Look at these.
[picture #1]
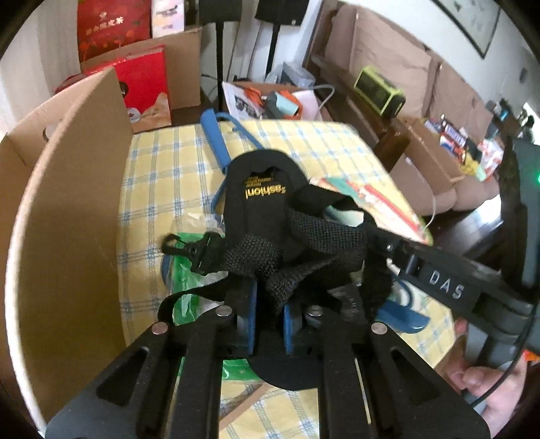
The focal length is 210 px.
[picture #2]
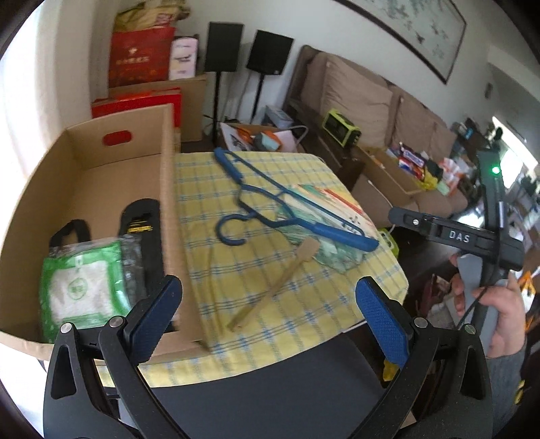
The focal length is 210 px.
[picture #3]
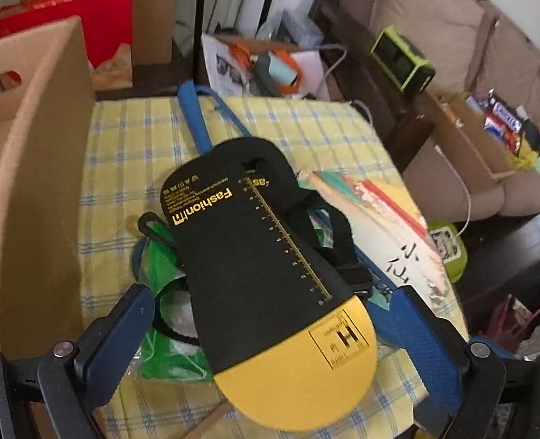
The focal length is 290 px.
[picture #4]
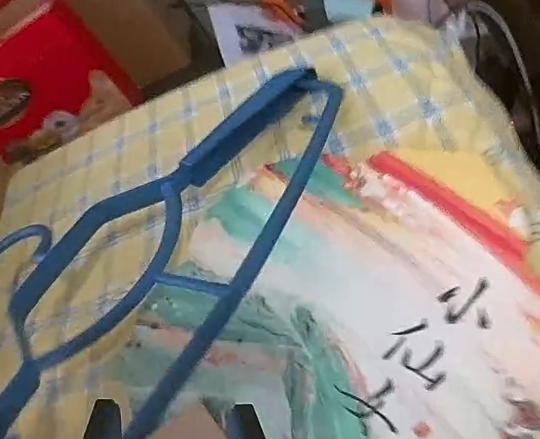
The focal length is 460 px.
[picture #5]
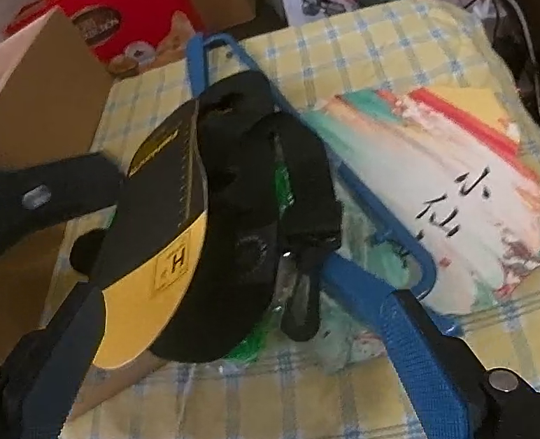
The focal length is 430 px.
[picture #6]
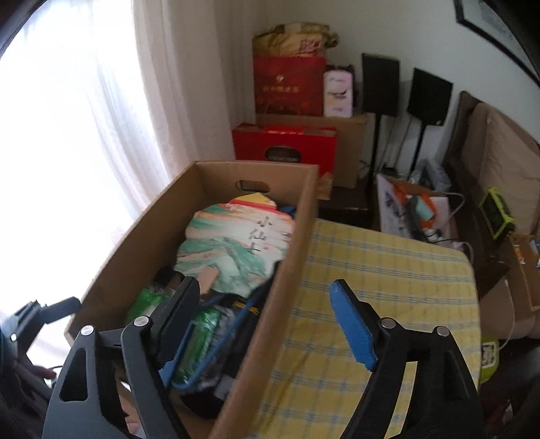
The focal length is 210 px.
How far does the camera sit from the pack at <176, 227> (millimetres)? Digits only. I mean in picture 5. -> 193
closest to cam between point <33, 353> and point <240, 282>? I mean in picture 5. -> point <33, 353>
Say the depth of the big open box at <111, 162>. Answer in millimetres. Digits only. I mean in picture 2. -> 334
